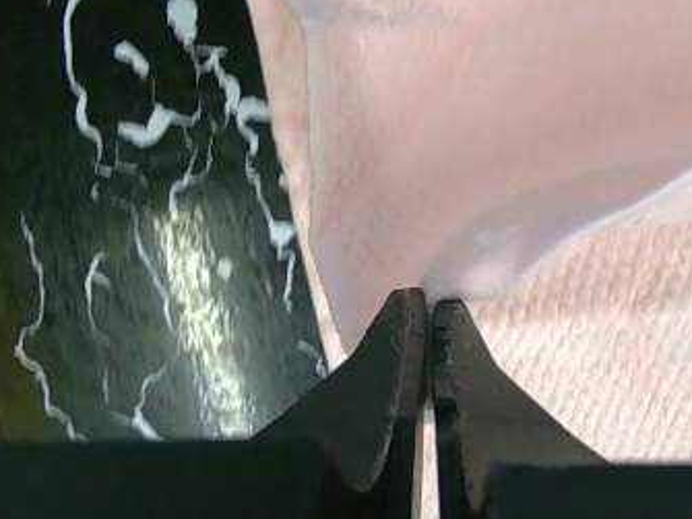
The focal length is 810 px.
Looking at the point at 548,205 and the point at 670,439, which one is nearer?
the point at 548,205

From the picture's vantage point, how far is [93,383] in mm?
262

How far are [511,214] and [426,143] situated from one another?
3.1 cm

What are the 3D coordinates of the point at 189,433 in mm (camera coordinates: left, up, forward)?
(49, -54, 265)

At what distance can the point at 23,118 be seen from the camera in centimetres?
24.7

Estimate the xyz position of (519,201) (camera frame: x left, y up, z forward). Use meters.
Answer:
(-0.045, 0.015, 0.207)

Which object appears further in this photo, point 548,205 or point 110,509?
point 548,205

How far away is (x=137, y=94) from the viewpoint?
245 mm

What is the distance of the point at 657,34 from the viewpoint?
213mm

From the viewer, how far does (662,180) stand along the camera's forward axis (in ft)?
0.66

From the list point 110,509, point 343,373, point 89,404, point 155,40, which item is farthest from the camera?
point 89,404

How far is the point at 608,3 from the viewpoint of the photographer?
215 millimetres

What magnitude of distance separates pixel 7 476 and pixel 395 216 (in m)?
0.18

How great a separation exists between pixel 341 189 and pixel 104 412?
4.34 inches

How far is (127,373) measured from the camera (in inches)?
10.29

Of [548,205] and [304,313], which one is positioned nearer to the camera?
[548,205]

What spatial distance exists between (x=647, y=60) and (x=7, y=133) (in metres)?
0.19

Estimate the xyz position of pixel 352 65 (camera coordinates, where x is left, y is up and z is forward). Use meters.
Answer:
(-0.002, 0.053, 0.217)

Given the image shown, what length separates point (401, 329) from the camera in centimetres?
12.2

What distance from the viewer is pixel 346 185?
8.48 inches

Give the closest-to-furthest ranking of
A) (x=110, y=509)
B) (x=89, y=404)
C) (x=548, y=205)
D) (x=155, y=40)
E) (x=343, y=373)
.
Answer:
1. (x=110, y=509)
2. (x=343, y=373)
3. (x=548, y=205)
4. (x=155, y=40)
5. (x=89, y=404)

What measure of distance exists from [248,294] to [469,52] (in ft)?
0.33

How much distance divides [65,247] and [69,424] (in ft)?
0.18
